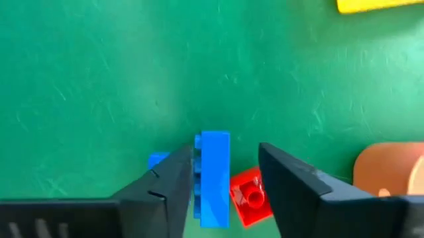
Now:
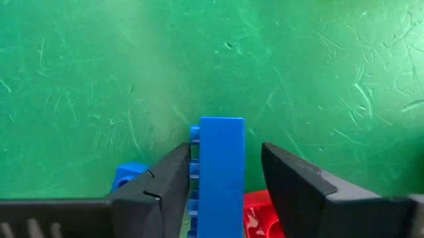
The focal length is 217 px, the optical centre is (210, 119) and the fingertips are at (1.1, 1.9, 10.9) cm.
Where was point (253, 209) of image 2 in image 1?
[238, 187]
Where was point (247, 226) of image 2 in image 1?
[234, 200]
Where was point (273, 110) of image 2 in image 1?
[255, 122]
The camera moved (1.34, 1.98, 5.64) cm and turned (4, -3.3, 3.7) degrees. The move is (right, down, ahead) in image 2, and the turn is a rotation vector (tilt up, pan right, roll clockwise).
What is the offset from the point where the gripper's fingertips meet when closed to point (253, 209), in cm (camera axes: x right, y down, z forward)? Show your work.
In image 1: (238, 187)
Lens distortion: small
Corrected for the turn = (238, 187) rotated by (-4, 3.3, -3.7) degrees = (257, 202)
Parallax in y = 202 - 209 = -7 px, too small to triangulate
Depth ≈ 11.3 cm
Right of the camera = (x - centre x) × depth / focal length = (253 - 210) × 11.3 / 217 = 2.2 cm
Down from the camera = (y - centre y) × depth / focal length = (209 - 119) × 11.3 / 217 = 4.7 cm
Offset = (right, down, depth) - fingertips = (2.2, 4.7, 11.3) - (1.1, 1.9, 10.9) = (1.1, 2.8, 0.4) cm
Would closing now pinch that exact spot? no
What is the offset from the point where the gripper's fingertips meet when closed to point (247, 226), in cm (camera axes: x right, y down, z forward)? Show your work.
In image 1: (234, 200)
Lens distortion: small, but the point shifts too little to triangulate reliably
Depth ≈ 11.2 cm
Right of the camera = (x - centre x) × depth / focal length = (247 - 210) × 11.2 / 217 = 1.9 cm
Down from the camera = (y - centre y) × depth / focal length = (226 - 119) × 11.2 / 217 = 5.5 cm
Offset = (right, down, depth) - fingertips = (1.9, 5.5, 11.2) - (1.1, 1.9, 10.9) = (0.8, 3.6, 0.3) cm
Would closing now pinch that exact spot? no
